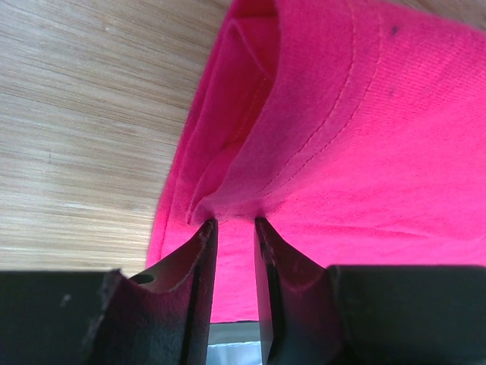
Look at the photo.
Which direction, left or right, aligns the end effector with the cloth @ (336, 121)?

Confirmed: right.

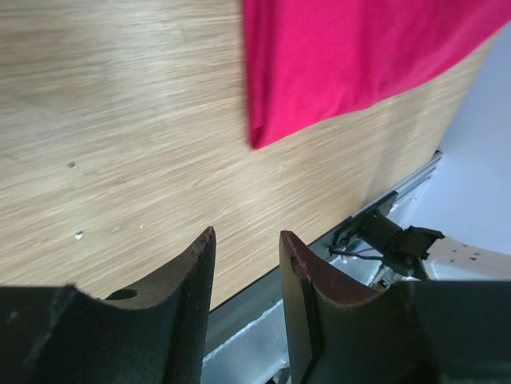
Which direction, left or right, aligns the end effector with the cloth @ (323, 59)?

Confirmed: right.

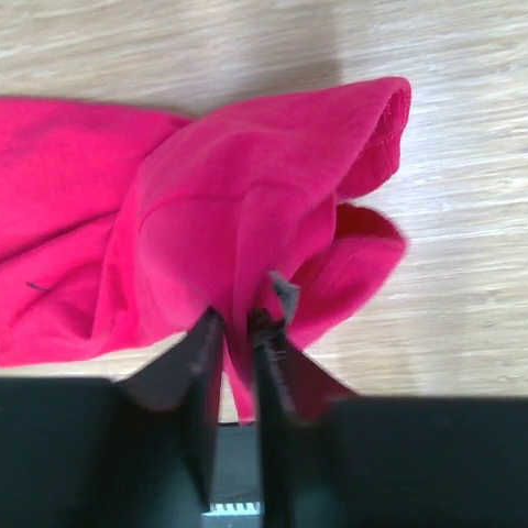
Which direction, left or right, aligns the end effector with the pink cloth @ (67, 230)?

Confirmed: left.

